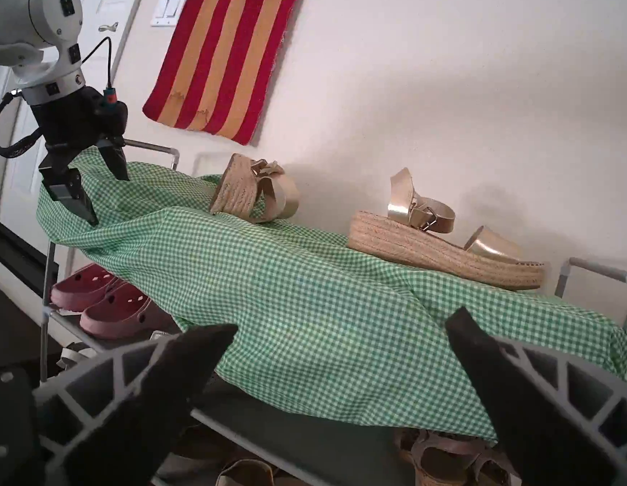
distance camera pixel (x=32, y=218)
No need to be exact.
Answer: 1.36m.
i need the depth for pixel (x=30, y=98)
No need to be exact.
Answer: 0.36m.
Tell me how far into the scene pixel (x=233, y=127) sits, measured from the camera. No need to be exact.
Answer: 0.81m.
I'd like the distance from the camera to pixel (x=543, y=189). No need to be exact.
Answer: 0.56m.
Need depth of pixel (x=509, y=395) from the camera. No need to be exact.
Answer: 0.07m.
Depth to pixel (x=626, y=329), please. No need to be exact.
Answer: 0.27m.
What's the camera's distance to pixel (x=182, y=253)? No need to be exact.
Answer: 0.43m.
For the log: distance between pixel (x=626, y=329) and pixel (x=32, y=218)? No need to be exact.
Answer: 1.82m.
